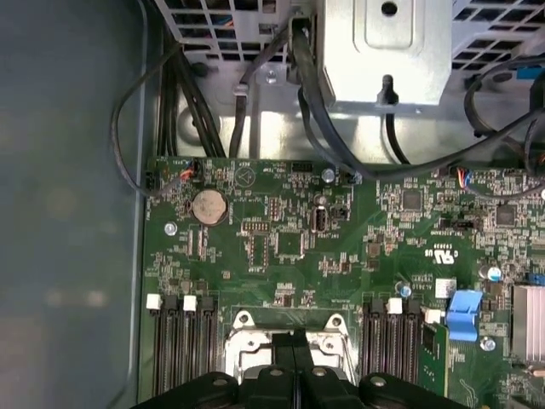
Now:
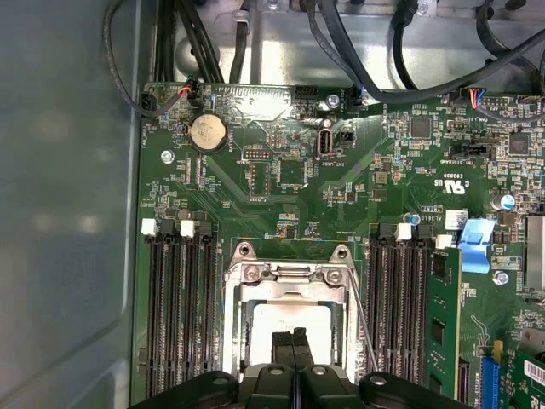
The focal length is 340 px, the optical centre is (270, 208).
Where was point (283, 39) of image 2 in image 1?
[280, 110]
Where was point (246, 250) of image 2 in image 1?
[245, 317]
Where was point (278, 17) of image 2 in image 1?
[275, 89]
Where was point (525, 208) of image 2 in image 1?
[512, 277]
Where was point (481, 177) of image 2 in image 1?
[469, 247]
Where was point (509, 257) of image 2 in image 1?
[496, 324]
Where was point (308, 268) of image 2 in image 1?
hidden
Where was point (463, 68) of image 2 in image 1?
[453, 138]
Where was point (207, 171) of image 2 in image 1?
[208, 243]
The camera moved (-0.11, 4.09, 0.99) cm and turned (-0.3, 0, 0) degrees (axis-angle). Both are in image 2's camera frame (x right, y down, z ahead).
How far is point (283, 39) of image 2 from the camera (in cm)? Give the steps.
Same point in image 1: (280, 110)
Lens distortion: small
Without the rotation = (280, 110) rotated by (0.3, 0, 0) degrees = (280, 108)
Parallax in y = 108 - 39 = 69 px
Pixels from centre = 108 - 208 = -100 px
Depth = (focal length * move down - pixels from centre * move ahead) / parallax = (340 * 4.09 - (-100) * 0.99) / 69 = (1390.6 - (-99)) / 69 = 1489.6 / 69 = 21.6 cm
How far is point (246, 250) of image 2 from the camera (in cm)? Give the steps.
Same point in image 1: (245, 317)
Lens distortion: small
Without the rotation = (245, 317) rotated by (0.3, 0, 0) degrees = (245, 315)
Parallax in y = 315 - 250 = 65 px
Pixels from centre = 315 - 208 = 107 px
Depth = (focal length * move down - pixels from centre * move ahead) / parallax = (340 * 4.09 - 107 * 0.99) / 65 = (1390.6 - 105.93) / 65 = 1284.67 / 65 = 19.8 cm
